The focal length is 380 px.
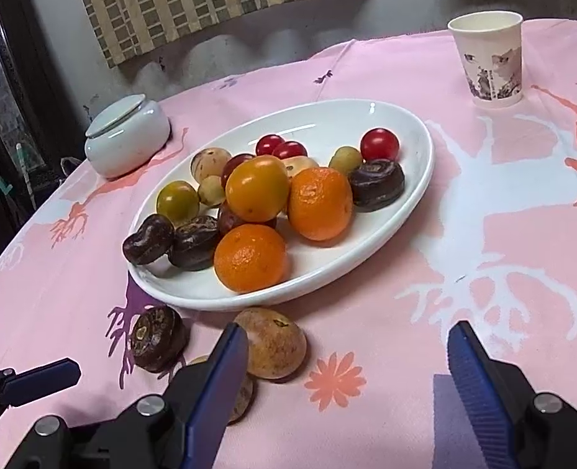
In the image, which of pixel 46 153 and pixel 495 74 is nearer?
pixel 495 74

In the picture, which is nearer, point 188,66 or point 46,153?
point 188,66

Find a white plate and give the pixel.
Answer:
[405, 199]

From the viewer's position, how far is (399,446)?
5.68 inches

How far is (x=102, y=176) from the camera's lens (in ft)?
1.766

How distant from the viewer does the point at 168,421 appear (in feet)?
0.253

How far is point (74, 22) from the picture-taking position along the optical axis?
113.9cm

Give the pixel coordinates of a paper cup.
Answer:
(487, 56)

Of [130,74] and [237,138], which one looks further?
[130,74]

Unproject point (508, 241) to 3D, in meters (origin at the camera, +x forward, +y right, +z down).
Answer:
(0.197, 0.128, 0.004)

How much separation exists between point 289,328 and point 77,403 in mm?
182

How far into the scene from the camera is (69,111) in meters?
1.386

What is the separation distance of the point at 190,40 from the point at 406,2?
26.50 inches

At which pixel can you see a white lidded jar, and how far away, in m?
[127,134], 0.492 m

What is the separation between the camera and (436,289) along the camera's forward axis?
7.81 inches

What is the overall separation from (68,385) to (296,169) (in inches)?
8.61

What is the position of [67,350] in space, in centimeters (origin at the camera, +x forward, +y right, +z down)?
(27.9, -19.4, 9.7)

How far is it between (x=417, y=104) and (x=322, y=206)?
0.208 metres

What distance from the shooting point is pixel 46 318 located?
32.3cm

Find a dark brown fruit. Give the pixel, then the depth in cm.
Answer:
[158, 339], 22.2 cm

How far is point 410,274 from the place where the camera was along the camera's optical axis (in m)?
0.214
